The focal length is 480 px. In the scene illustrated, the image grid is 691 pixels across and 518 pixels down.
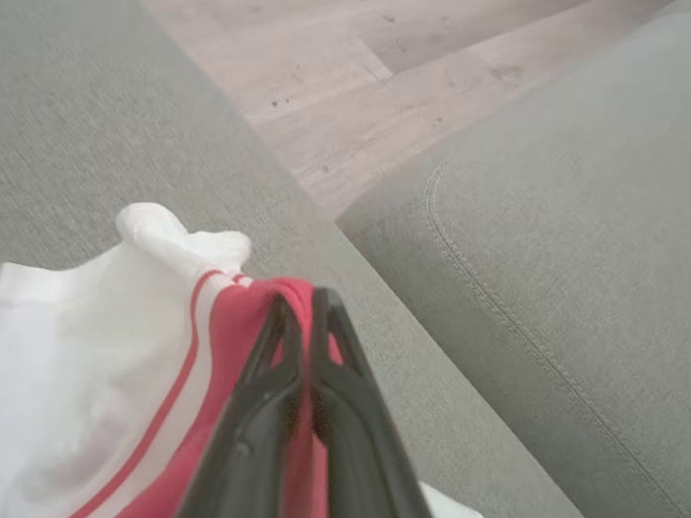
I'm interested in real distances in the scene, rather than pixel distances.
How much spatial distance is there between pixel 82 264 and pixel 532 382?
33.1 centimetres

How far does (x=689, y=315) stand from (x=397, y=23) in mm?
992

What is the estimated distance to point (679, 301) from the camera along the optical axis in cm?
43.7

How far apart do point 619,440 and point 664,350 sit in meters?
0.09

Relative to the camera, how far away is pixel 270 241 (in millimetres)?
276

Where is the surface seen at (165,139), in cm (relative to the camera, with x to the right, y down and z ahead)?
(-10.8, -7.2, 27.9)

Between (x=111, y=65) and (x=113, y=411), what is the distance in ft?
0.73

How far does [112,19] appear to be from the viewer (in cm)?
31.6

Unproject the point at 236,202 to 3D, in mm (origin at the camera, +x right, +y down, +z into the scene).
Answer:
(-65, -33, 279)

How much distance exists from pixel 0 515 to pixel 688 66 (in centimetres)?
96.3

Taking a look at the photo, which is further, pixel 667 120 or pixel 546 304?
pixel 667 120

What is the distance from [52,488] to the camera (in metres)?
0.16

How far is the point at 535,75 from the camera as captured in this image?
134.8cm

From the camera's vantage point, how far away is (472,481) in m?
0.26

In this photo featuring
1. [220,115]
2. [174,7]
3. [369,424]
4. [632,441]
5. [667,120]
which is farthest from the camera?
[174,7]

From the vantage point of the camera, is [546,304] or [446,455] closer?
[446,455]

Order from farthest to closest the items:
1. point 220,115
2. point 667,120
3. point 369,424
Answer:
point 667,120, point 220,115, point 369,424

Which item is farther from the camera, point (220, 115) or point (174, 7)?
point (174, 7)

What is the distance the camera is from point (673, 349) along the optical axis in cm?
40.9

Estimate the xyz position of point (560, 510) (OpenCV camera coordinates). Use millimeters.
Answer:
(123, 145, 282)

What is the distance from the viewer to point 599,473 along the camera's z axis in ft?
1.24

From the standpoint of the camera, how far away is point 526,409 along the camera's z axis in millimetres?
388

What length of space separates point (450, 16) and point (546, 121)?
0.94 metres
